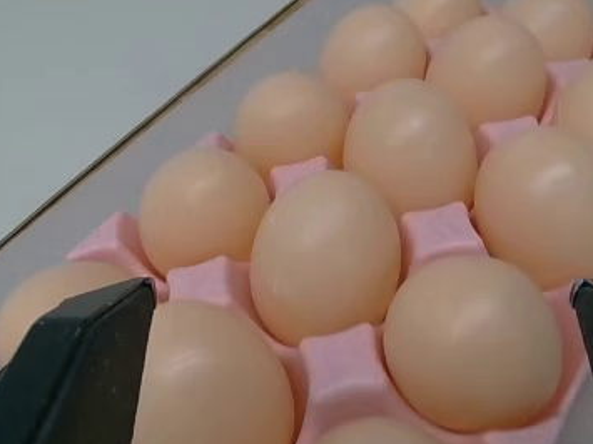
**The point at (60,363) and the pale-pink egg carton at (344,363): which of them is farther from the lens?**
pale-pink egg carton at (344,363)

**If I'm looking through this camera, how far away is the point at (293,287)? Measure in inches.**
6.0

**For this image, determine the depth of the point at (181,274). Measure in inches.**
6.5

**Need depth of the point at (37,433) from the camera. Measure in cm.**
6.3

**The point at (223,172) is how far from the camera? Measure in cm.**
17.4

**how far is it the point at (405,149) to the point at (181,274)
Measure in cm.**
6.6

